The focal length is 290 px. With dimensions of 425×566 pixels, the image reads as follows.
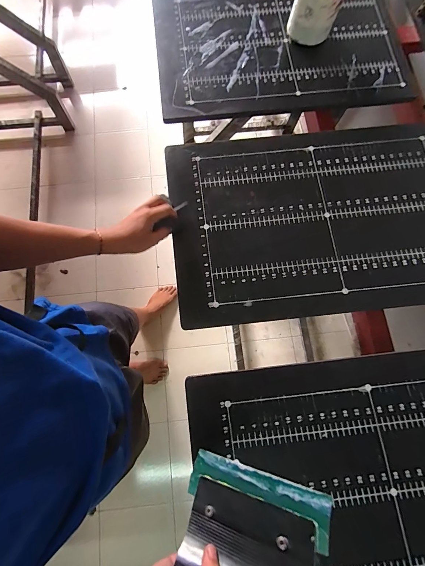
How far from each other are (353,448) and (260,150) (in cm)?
60.0

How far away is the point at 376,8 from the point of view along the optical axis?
0.72 m

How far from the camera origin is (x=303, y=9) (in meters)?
0.61

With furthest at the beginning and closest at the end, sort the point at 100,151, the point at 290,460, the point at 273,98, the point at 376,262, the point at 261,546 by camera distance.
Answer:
1. the point at 100,151
2. the point at 273,98
3. the point at 376,262
4. the point at 290,460
5. the point at 261,546

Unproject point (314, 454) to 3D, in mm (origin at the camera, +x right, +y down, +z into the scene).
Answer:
(171, 288, 511)

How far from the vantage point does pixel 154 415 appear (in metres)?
1.30

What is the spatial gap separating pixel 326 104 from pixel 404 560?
0.88 metres

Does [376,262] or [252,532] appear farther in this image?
[376,262]

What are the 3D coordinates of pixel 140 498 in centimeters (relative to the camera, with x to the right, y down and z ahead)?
(-31.9, 94.3, 129.6)

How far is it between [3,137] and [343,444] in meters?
2.21

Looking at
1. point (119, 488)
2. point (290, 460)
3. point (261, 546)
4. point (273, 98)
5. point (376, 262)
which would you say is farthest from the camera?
point (119, 488)

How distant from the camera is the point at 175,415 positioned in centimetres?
131.0

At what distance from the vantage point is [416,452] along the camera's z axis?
52.3 cm

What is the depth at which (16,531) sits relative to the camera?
250mm

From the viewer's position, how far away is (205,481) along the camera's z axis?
375 mm

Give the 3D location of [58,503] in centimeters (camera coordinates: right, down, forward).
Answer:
(-16.1, 22.8, 30.1)

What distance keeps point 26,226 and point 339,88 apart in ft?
2.48

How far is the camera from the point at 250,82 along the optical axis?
66.1 cm

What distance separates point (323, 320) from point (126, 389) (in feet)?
3.93

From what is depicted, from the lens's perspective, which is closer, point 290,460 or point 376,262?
point 290,460

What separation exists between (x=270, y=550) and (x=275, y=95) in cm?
80.8

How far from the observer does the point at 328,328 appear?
148.1 centimetres

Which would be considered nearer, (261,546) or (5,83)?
(261,546)
